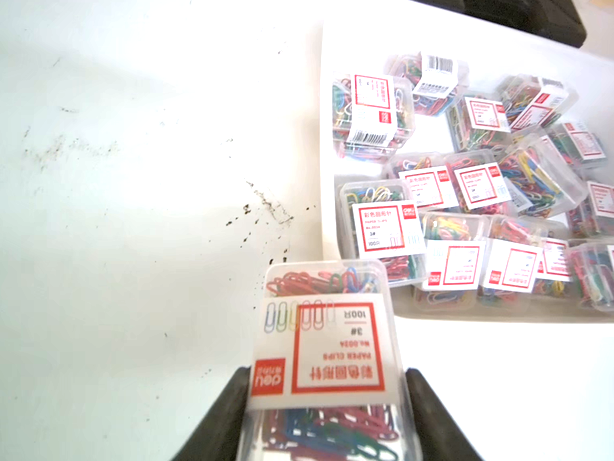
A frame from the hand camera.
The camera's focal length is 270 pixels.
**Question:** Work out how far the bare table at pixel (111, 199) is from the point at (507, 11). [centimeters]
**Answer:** 42.0cm

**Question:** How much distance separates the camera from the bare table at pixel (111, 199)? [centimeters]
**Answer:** 21.0cm

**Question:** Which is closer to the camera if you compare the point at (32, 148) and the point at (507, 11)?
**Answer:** The point at (32, 148)

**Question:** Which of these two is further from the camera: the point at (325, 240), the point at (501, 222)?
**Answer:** The point at (501, 222)

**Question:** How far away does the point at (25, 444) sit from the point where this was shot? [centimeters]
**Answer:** 16.3cm

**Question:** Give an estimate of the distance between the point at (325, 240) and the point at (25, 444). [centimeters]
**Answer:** 19.7cm

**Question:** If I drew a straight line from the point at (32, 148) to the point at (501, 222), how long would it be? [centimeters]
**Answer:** 35.2cm

